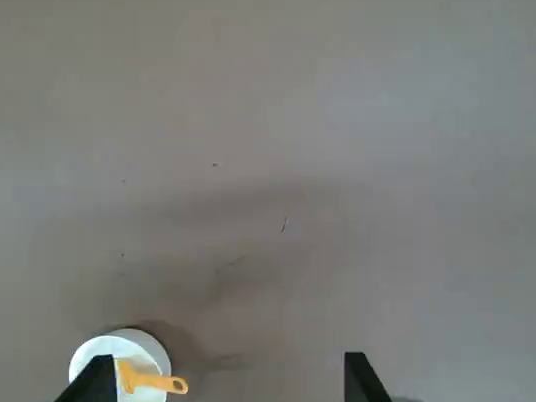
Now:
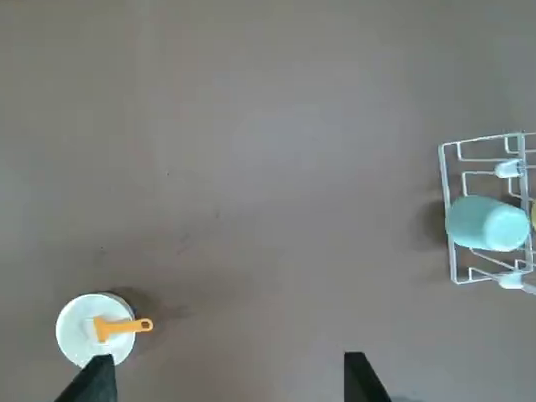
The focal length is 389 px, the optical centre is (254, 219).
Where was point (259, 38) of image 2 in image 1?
out of view
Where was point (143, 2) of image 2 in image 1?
out of view
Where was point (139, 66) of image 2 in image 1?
[168, 12]
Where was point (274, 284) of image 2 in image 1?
[364, 333]
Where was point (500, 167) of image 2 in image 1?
out of view
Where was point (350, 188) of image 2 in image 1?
[497, 192]
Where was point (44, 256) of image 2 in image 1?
[59, 277]
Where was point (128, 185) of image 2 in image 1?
[157, 186]
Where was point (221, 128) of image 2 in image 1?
[288, 100]
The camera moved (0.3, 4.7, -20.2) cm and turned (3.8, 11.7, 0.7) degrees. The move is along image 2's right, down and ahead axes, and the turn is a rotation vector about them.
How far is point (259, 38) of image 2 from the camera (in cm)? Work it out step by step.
Same point in image 1: out of view, so can't triangulate
Depth by eye ~ 58.8 cm
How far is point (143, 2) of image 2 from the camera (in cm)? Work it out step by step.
Same point in image 1: out of view, so can't triangulate
Depth by eye ~ 57.9 cm
